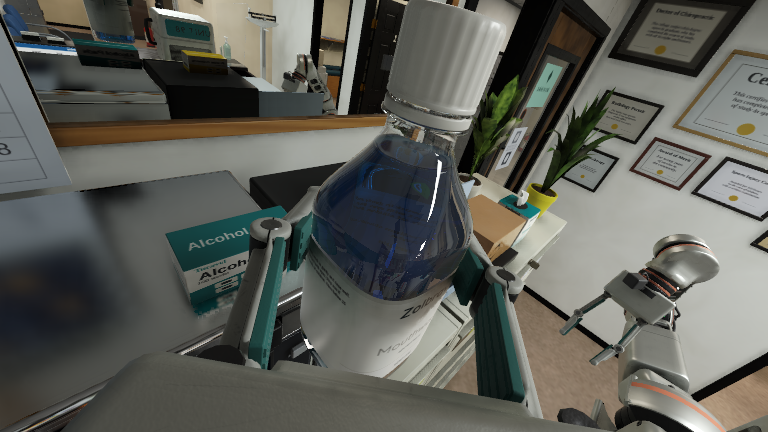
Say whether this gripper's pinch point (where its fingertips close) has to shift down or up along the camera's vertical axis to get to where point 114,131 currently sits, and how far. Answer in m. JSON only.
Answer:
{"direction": "up", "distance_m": 0.135}

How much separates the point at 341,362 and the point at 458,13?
16.7 centimetres

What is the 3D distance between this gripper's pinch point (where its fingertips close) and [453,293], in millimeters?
607

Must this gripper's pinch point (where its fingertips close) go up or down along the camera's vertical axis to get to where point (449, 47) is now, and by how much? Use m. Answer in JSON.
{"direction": "up", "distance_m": 0.063}

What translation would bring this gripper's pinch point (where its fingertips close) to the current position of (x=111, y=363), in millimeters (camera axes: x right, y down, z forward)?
(-180, 88, 12)

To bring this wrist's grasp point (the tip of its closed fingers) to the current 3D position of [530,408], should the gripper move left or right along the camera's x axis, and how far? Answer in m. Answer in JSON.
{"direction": "right", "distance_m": 0.039}

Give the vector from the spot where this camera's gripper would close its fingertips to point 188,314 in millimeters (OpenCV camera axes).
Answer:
(-156, 69, 49)

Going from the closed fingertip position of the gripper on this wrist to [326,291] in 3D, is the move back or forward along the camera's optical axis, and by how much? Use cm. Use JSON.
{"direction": "back", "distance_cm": 2.8}

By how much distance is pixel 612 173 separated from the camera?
204.1 centimetres

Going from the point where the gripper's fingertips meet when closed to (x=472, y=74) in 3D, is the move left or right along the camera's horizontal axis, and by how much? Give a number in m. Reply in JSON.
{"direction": "right", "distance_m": 0.028}

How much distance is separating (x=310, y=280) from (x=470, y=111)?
0.116 m

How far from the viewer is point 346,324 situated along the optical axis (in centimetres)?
14.0

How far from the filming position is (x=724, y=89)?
158.7 centimetres

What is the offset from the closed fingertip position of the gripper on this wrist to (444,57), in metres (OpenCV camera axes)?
(0.018, -0.061, -0.080)

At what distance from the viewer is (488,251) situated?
713mm

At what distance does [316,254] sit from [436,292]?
0.064 meters

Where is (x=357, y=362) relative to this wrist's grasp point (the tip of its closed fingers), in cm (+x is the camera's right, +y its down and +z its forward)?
(-1.6, 7.0, -2.1)

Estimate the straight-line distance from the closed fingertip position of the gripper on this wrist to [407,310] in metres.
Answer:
0.055

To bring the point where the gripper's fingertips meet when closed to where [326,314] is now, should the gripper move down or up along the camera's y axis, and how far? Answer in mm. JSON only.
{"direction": "down", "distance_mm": 44}

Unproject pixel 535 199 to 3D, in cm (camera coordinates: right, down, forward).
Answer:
(60.6, -6.6, 112.6)
